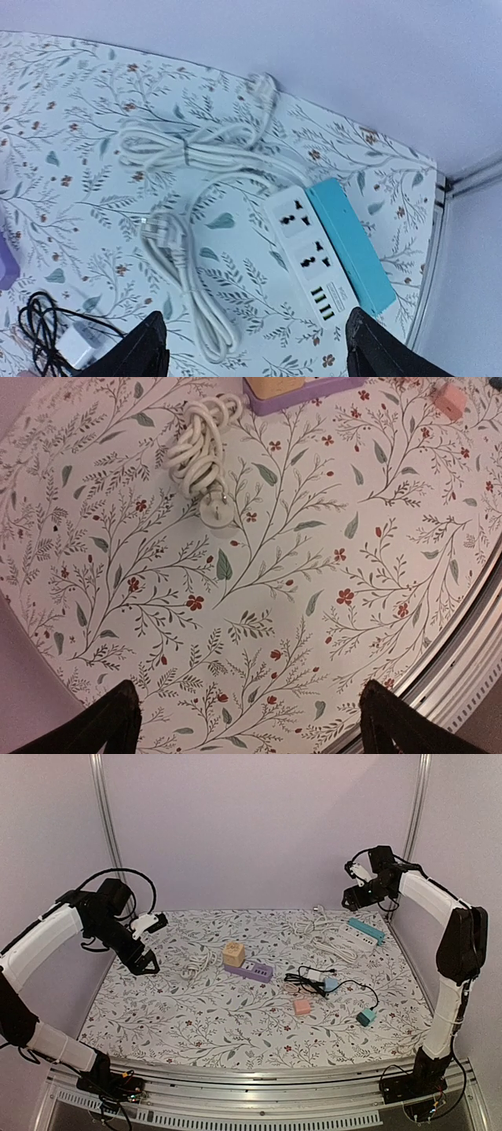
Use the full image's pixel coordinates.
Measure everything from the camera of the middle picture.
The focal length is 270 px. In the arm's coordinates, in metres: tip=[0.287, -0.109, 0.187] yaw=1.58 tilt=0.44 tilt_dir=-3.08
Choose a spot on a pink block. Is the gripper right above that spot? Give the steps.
Pink block: pixel (449, 399)
Where the gripper would land: (254, 612)
Error right in the image ~ 0.267 m
Error up in the image ~ 0.275 m
Image right, in the arm's axes = (cos(yaw), sin(yaw)) = (cos(1.58), sin(1.58)) = (-0.009, 1.000)
Image up, in the arm's axes = (-sin(yaw), cos(yaw)) = (-1.000, -0.009)
Move = error right * image right + error up * image up = 0.267 * (-0.009, 1.000) + 0.275 * (-1.000, -0.009) = (-0.277, 0.265) m
New position = tip + move = (0.287, -0.109) + (-0.277, 0.265) = (0.010, 0.156) m
Length of the move = sqrt((-0.277)**2 + 0.265**2) = 0.383 m
Lined up (within 0.02 m)? 0.383 >= 0.02, so no
